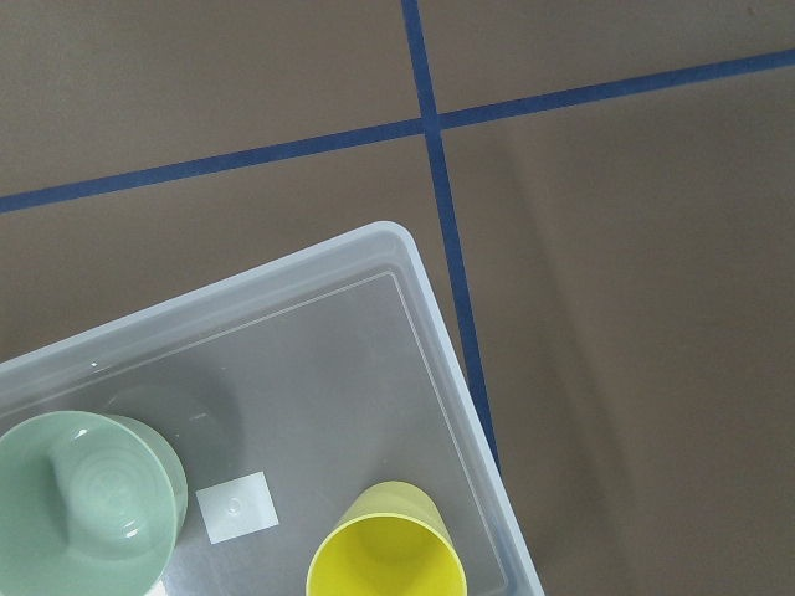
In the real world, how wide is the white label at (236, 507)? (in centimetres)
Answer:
4.5
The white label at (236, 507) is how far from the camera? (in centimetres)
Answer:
36.3
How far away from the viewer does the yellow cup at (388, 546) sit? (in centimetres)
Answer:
35.1
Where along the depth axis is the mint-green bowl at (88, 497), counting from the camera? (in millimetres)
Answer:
361
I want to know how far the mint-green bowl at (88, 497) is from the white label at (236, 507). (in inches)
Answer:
3.6
